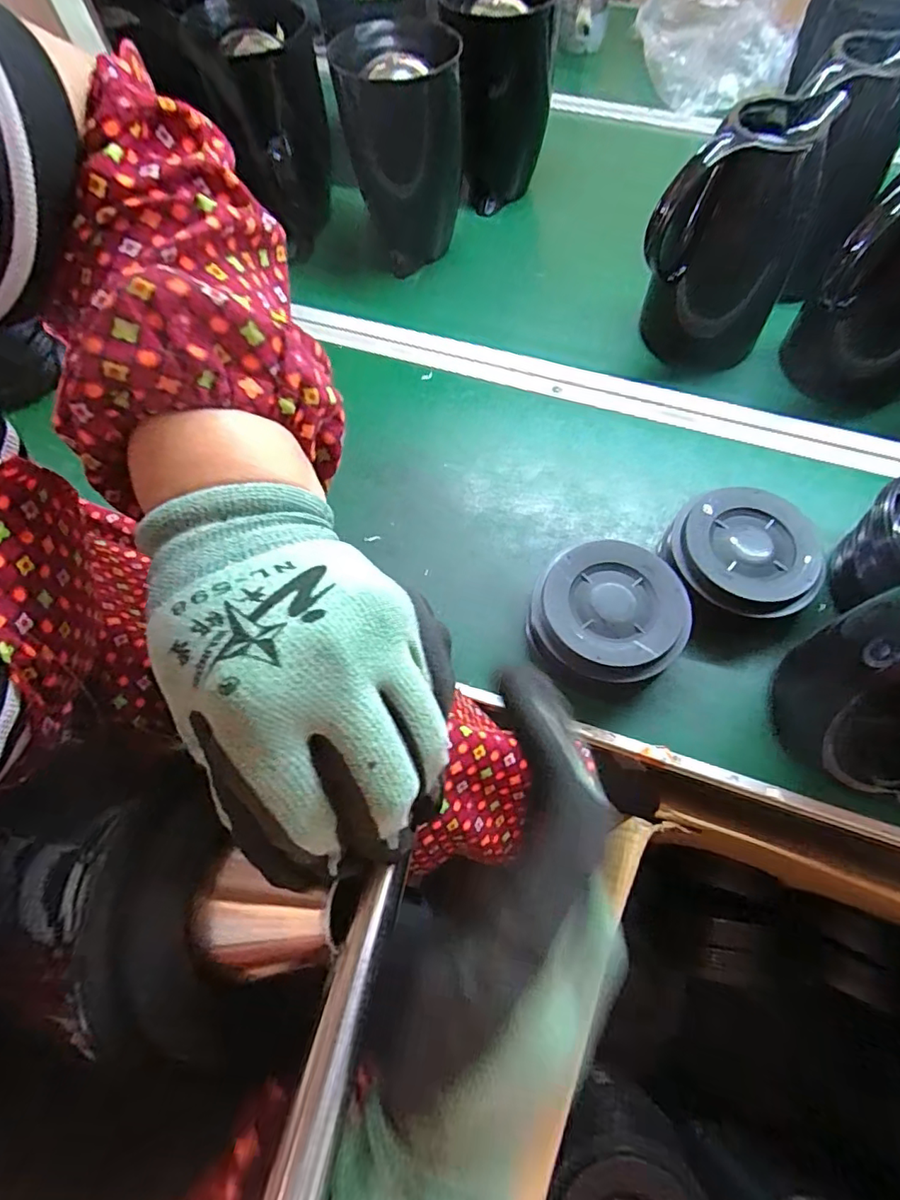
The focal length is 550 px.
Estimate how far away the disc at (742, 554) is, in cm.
46.9
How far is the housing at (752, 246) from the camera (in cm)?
53.1
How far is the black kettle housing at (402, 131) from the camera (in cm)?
60.1
